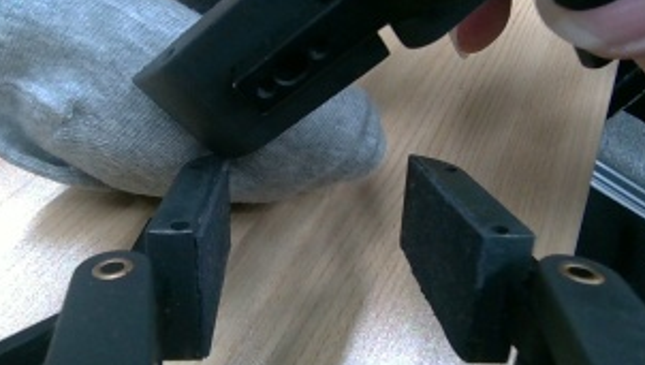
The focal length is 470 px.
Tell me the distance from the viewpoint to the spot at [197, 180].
Its depth is about 8 cm.
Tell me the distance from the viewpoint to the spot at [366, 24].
Its depth is about 8 cm.
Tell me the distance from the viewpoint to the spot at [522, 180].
Its depth is about 16 cm.
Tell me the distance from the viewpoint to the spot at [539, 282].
Its depth is about 7 cm.
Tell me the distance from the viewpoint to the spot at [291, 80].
Its depth is about 8 cm.
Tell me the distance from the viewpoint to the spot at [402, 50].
Its depth is about 18 cm.
